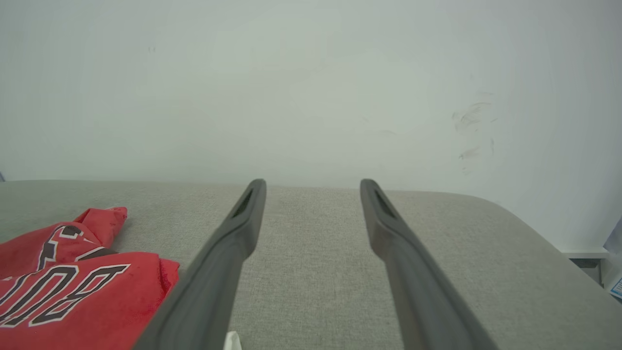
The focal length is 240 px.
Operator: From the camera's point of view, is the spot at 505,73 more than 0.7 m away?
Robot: no
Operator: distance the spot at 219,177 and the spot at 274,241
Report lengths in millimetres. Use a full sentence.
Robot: The estimated distance from the spot at 274,241 to the spot at 219,177 is 416 mm.
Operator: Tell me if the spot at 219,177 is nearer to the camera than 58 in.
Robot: yes
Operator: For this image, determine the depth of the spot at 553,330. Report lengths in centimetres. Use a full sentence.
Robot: The spot at 553,330 is at a depth of 20.5 cm.
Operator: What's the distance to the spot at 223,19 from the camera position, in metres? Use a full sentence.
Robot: The distance between the lens and the spot at 223,19 is 0.499 m.
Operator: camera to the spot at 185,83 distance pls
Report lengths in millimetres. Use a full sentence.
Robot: From the lens, the spot at 185,83 is about 558 mm away.
